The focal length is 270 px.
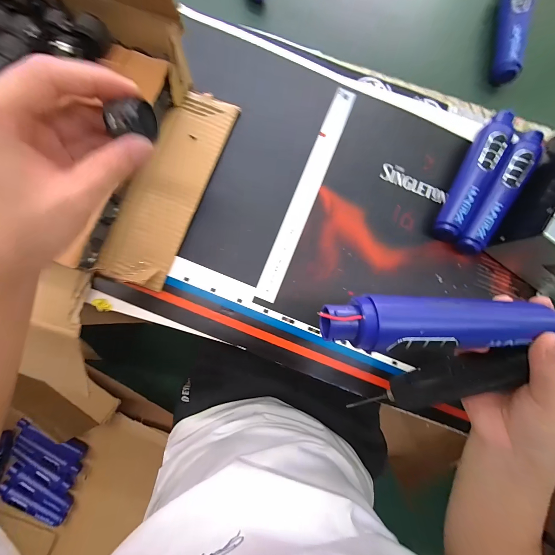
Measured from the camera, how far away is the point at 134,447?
72.1 cm

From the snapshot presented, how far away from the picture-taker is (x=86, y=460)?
26.37 inches

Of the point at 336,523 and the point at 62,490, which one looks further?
the point at 62,490

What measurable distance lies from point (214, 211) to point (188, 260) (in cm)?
6.7

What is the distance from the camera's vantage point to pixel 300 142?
33.8 centimetres

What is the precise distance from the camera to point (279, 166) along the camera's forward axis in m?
0.334

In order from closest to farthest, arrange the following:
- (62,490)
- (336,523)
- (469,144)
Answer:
(336,523)
(469,144)
(62,490)

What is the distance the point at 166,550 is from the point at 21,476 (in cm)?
69.1

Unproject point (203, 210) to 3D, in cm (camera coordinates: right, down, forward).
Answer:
(-8.7, -7.9, 31.5)

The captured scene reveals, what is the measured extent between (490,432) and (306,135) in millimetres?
369

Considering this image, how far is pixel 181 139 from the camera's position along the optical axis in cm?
31.2

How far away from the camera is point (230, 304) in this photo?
307mm

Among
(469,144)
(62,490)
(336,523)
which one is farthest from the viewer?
(62,490)

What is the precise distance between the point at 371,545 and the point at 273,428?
0.168m

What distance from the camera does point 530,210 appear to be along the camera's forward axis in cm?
32.8

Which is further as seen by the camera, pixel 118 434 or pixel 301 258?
pixel 118 434

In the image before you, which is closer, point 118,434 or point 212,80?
point 212,80

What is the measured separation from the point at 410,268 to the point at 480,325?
139mm

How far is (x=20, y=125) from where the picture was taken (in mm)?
147

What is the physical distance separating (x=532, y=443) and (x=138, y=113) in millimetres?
380

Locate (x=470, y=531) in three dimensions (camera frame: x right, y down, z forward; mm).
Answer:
(197, 261, 273)

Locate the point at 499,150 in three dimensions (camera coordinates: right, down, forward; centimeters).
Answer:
(26.3, -15.0, 31.6)

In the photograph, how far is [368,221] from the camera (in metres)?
0.332
